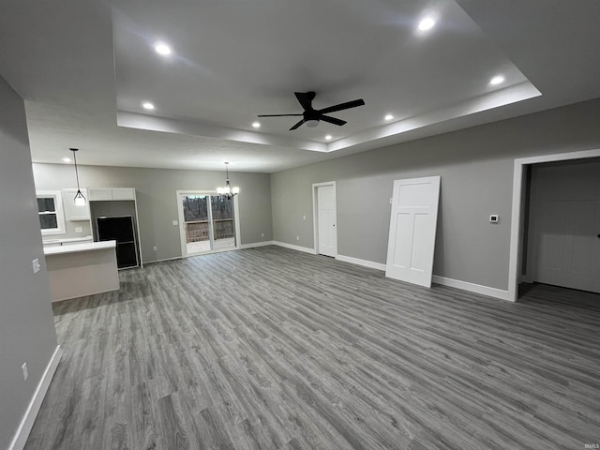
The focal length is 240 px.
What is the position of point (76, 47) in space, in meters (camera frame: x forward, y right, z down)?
(1.64, -1.51, -1.20)

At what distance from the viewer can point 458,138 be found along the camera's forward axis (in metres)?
4.03

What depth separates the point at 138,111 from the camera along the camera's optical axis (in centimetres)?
336

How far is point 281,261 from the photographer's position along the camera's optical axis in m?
6.64

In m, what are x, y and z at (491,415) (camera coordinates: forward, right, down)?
(1.75, 1.39, 1.38)

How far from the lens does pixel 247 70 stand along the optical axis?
2453 mm

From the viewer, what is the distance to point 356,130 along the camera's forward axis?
4699mm

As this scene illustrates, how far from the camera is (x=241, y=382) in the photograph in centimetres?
216

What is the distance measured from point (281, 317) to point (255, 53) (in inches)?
121

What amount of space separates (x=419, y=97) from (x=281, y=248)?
6157 mm

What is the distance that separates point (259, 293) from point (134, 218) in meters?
4.62

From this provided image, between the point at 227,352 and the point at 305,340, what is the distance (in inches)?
34.0

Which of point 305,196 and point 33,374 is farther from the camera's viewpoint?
point 305,196

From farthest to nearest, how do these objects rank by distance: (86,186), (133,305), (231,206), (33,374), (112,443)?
(231,206)
(86,186)
(133,305)
(33,374)
(112,443)

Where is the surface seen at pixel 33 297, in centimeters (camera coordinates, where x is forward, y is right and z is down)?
(212, -233, 64)

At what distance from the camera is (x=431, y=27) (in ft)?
6.25

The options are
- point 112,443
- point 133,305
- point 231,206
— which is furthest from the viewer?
point 231,206

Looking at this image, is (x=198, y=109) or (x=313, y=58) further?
(x=198, y=109)

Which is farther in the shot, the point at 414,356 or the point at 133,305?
the point at 133,305

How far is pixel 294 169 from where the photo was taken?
780 centimetres

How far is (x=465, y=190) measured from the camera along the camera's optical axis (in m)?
4.02

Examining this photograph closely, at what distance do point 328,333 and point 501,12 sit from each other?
312 cm

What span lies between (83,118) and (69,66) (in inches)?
56.6
